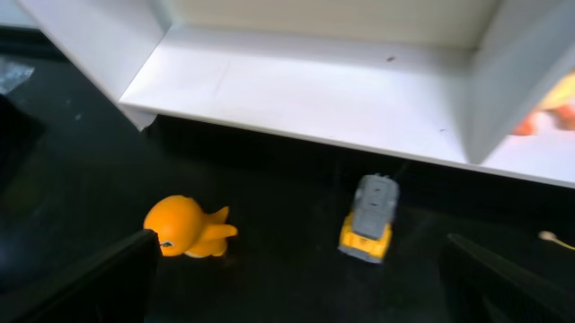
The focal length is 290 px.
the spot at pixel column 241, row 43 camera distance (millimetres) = 500
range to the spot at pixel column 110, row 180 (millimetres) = 512
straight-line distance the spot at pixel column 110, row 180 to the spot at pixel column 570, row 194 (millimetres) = 711
